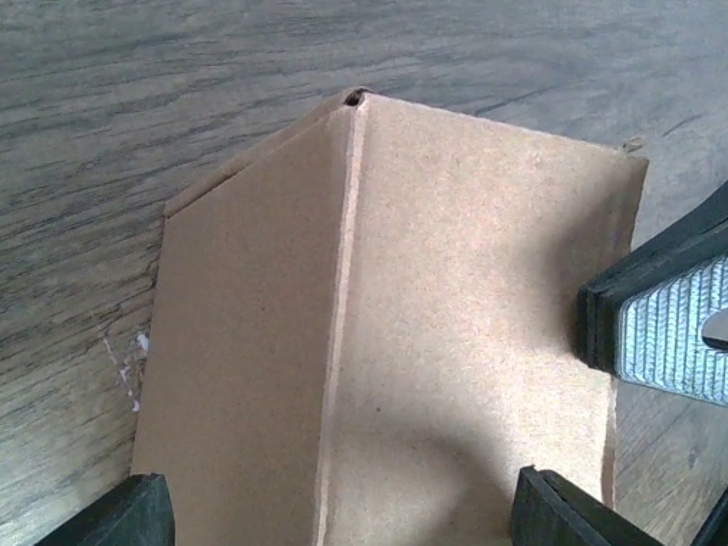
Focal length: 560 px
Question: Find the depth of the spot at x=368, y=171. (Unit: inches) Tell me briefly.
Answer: The range from the camera to the spot at x=368, y=171 is 3.7 in.

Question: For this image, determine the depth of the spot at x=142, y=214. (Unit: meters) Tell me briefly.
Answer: The range from the camera to the spot at x=142, y=214 is 0.173 m.

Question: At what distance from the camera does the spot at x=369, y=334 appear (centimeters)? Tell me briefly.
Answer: In camera coordinates, the spot at x=369, y=334 has a depth of 9.1 cm.

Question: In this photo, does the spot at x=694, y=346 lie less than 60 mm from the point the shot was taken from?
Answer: Nope

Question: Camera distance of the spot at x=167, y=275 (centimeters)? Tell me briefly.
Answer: The z-distance from the camera to the spot at x=167, y=275 is 16.4 cm.

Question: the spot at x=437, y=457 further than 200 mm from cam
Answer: Nope

